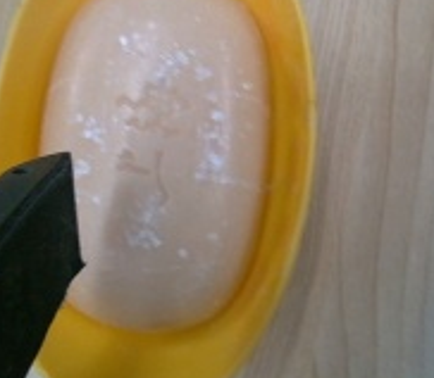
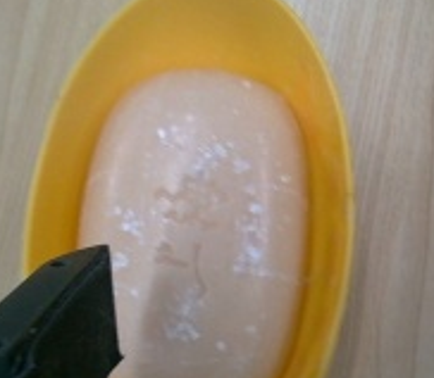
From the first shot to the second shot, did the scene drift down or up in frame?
down
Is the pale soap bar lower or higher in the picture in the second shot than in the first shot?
lower
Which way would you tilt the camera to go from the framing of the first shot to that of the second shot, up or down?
up
